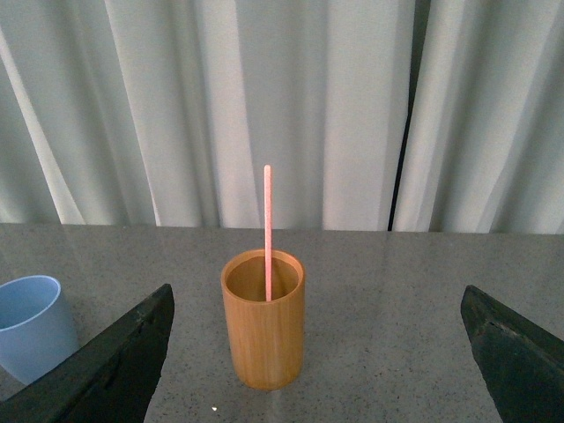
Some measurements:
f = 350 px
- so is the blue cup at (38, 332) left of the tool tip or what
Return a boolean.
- true
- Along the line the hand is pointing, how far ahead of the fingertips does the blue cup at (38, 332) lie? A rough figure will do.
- That'd be 0.16 m.
